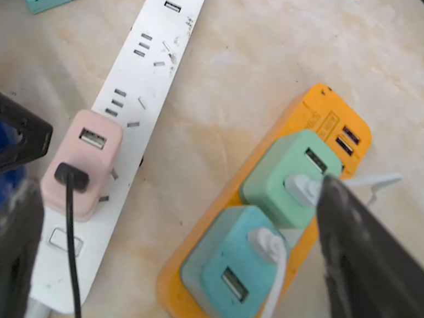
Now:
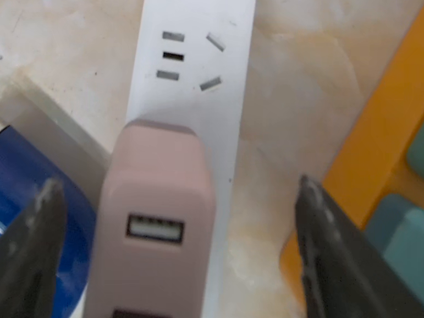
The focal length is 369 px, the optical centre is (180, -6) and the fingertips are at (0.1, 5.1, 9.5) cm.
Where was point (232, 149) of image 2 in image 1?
[136, 164]
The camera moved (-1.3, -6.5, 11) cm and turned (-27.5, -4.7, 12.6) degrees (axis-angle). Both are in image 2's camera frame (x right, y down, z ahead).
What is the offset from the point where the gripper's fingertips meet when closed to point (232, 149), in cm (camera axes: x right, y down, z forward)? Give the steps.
Same point in image 1: (136, 164)
Lens distortion: small
Corrected for the turn = (136, 164) rotated by (27.5, 4.7, -12.6) degrees = (185, -21)
Parallax in y = -21 - 149 = -170 px
Pixels from centre = -21 - (-6) = -15 px
Depth = (focal length * move down - pixels from centre * move ahead) / parallax = (369 * (-6.5) - (-15) * 11) / (-170) = (-2398.5 - (-165)) / (-170) = -2233.5 / (-170) = 13.1 cm
Right of the camera ≈ 1.9 cm
Down from the camera ≈ 5.2 cm
From the fingertips = (right, down, depth) - fingertips = (1.9, 5.2, 13.1) - (0.1, 5.1, 9.5) = (1.8, 0.1, 3.6) cm
Between the fingers? no
